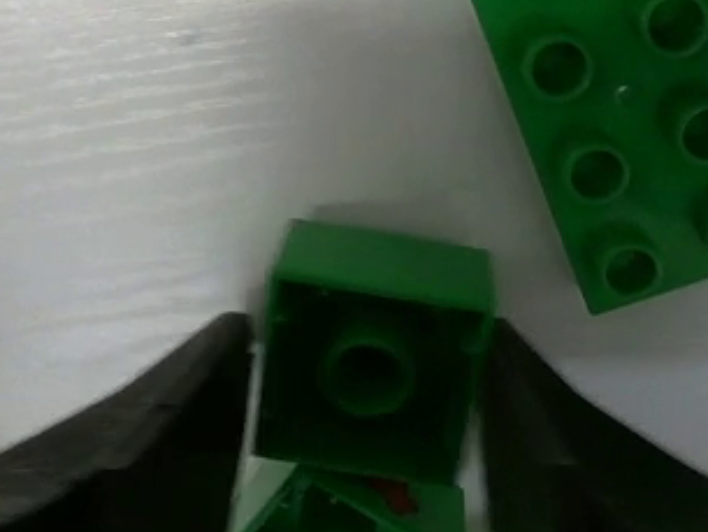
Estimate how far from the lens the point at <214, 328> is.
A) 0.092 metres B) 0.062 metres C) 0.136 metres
C) 0.136 metres
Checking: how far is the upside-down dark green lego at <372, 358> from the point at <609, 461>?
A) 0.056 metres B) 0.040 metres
A) 0.056 metres
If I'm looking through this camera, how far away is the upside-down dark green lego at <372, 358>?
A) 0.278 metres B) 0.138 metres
B) 0.138 metres
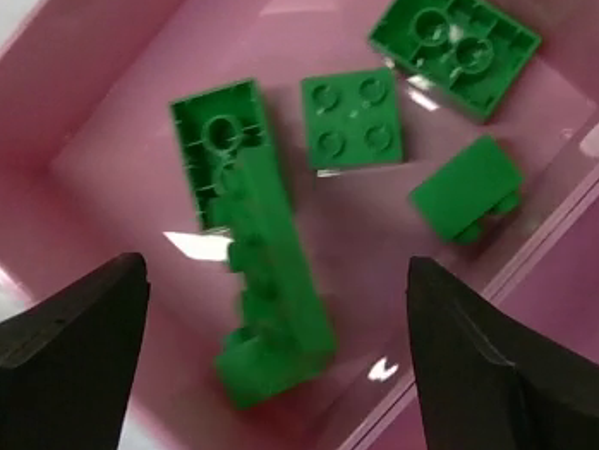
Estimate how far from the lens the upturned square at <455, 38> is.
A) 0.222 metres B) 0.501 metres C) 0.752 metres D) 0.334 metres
A) 0.222 metres
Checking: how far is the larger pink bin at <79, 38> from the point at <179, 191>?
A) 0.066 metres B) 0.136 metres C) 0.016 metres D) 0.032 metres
A) 0.066 metres
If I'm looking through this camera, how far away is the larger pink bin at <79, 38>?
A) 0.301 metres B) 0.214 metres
B) 0.214 metres
